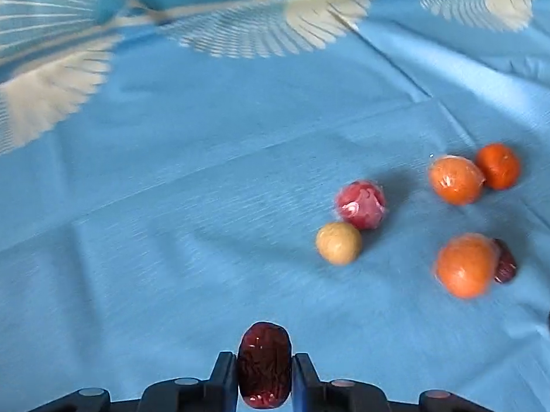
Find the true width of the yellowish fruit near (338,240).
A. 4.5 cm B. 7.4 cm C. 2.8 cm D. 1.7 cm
C. 2.8 cm

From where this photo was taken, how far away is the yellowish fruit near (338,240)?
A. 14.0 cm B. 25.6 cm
B. 25.6 cm

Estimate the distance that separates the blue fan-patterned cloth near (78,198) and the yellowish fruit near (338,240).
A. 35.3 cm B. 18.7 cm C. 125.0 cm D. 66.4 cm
B. 18.7 cm

